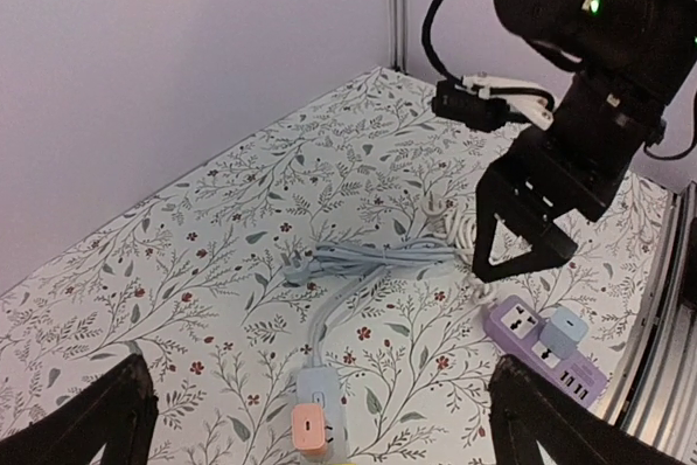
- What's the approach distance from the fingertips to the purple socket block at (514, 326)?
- The fingertips would draw level with the purple socket block after a forward move of 218 mm.
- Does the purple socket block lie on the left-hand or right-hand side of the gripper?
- To bring the tool in line with the purple socket block, nudge it right.
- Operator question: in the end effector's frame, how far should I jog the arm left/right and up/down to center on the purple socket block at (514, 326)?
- In the gripper's frame, pointing the fingers straight at the purple socket block at (514, 326) calls for a shift of 212 mm to the right and 219 mm down.
